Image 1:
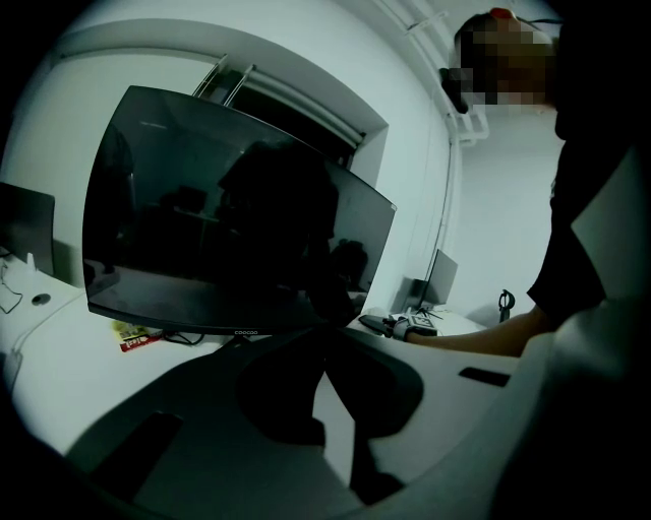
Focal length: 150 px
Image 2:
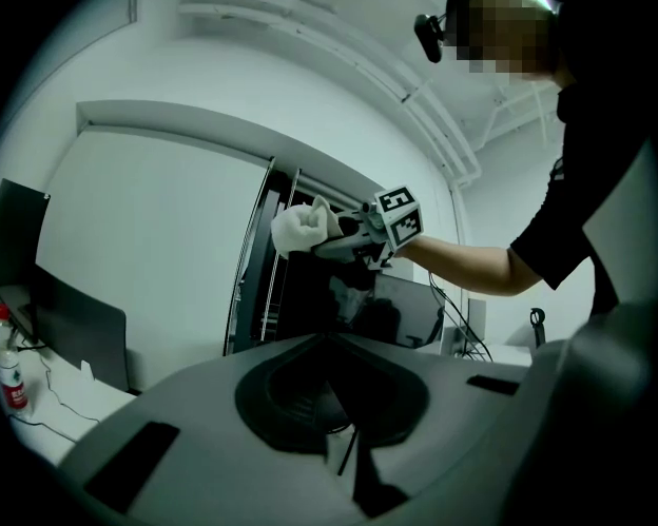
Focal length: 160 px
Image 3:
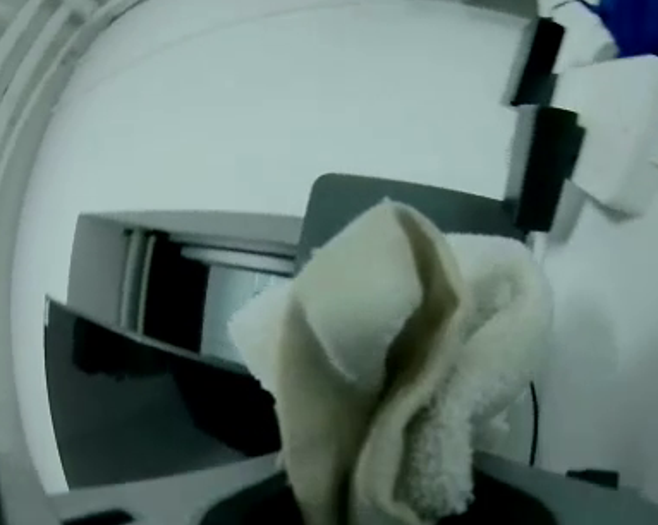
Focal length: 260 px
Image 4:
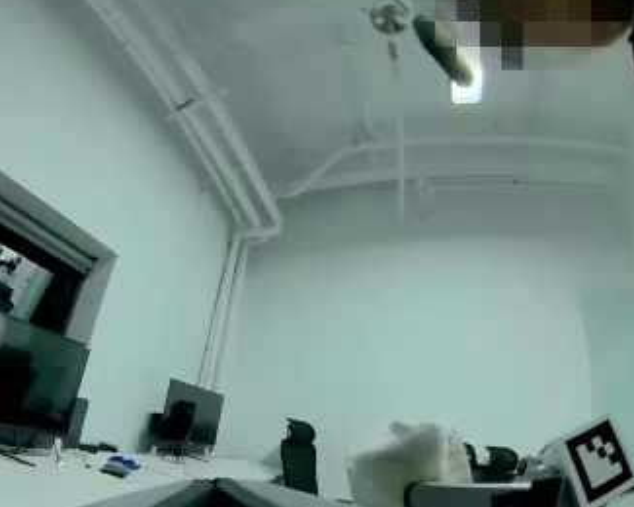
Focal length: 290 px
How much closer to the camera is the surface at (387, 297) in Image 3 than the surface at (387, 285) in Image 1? 33.0 inches
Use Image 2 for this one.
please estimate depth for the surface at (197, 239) approx. 18.6 inches
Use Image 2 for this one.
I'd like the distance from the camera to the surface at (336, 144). approx. 26.8 inches
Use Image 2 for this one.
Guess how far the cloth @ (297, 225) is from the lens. approx. 8.8 inches
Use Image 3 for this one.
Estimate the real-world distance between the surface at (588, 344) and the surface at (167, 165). approx. 26.7 inches
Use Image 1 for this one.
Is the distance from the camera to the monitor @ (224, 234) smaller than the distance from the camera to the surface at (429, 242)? yes
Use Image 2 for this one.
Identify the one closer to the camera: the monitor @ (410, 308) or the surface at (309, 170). the monitor @ (410, 308)
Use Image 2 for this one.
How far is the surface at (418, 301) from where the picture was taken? approx. 16.6 inches
